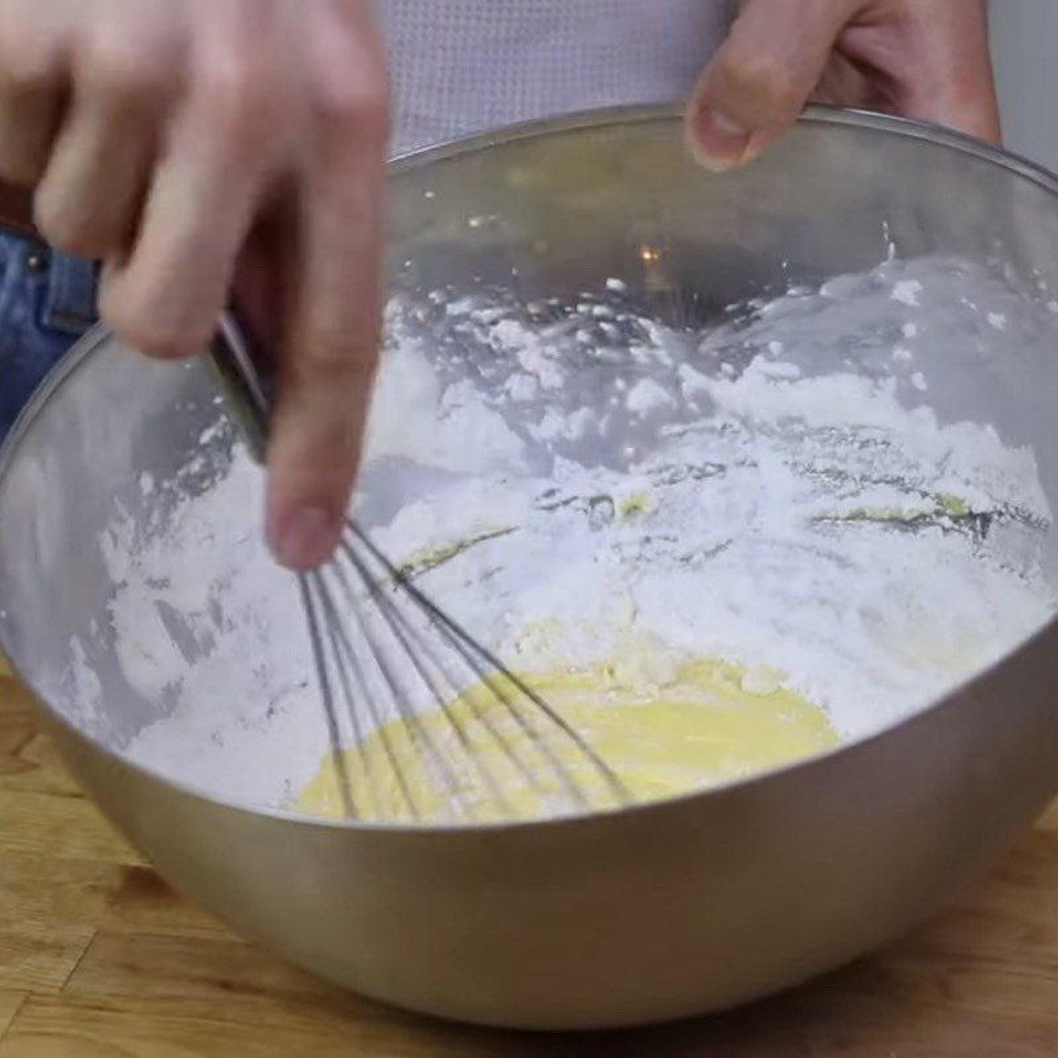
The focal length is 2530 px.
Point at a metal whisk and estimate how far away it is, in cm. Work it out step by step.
Location: (417, 681)
Edges: (210, 348), (516, 816)
Apparent span = √((516 − 210)² + (816 − 348)²) = 559 px
Physical span ≈ 15.0 cm
Depth = focal length × physical span ÷ apparent span = 2530 × 15.0 ÷ 559 = 67.9 cm
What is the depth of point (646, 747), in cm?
68.5
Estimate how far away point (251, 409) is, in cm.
47.8
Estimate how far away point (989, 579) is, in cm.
67.9
